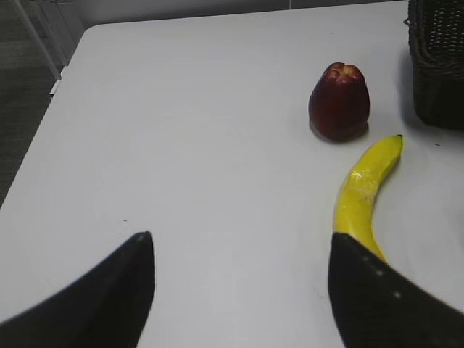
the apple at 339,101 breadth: 68mm
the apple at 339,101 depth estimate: 406mm
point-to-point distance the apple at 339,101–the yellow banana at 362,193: 115mm
